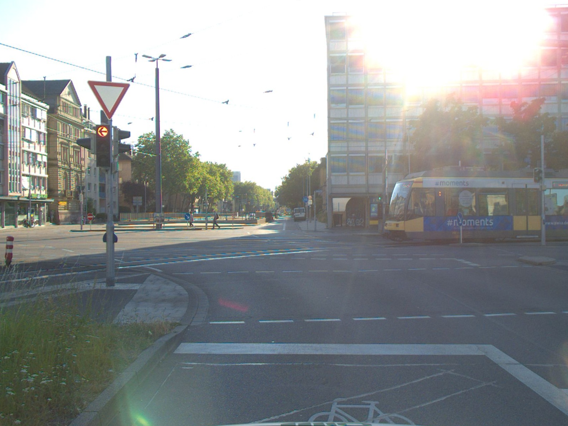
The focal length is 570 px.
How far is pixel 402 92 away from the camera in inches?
2149

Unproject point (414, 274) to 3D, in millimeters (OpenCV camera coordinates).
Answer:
(3231, 1456, 14115)

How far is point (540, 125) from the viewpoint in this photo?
154 feet

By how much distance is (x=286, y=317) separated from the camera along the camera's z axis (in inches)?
334

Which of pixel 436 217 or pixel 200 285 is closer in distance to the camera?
pixel 200 285

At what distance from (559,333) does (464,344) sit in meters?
1.59

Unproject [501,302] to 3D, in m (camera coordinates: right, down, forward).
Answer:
(3.75, 1.47, 9.80)

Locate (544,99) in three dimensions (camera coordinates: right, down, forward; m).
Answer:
(21.75, -9.07, 47.41)

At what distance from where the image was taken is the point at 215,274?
14176 millimetres

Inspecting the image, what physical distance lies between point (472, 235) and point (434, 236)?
75.9 inches

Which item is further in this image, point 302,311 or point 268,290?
point 268,290

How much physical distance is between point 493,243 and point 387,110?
1247 inches

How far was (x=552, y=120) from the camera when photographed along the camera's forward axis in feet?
154

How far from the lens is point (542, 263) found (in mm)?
16376

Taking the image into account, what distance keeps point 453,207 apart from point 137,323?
21.7m

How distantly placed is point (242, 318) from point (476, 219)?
811 inches

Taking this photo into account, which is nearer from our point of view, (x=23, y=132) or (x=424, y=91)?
(x=424, y=91)

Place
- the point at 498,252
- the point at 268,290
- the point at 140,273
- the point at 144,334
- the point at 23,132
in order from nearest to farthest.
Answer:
the point at 144,334 → the point at 268,290 → the point at 140,273 → the point at 498,252 → the point at 23,132

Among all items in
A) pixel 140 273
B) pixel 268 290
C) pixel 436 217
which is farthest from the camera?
pixel 436 217

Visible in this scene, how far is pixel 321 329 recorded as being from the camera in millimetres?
7502

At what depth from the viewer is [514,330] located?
7.49 m

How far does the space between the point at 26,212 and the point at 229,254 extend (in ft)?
212

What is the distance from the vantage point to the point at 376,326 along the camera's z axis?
7.78 m
